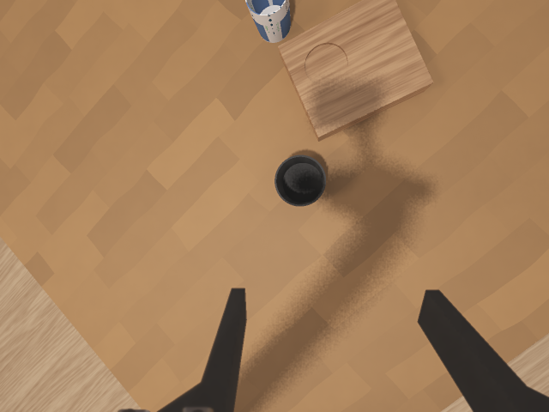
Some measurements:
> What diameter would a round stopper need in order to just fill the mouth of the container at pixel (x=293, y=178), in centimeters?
5 cm
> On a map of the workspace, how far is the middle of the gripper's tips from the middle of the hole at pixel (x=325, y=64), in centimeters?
19 cm
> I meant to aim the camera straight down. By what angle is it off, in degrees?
9 deg
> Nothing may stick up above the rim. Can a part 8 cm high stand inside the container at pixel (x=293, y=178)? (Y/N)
N
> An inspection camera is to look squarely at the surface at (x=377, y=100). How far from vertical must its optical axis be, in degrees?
0 deg
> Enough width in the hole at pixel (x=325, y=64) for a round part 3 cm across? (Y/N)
Y
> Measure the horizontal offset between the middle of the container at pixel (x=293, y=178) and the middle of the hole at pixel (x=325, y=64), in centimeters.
14 cm
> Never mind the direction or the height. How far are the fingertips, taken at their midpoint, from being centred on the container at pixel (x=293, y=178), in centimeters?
6 cm
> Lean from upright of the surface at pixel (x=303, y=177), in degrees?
90 deg
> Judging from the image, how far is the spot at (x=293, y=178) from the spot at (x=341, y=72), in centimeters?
13 cm
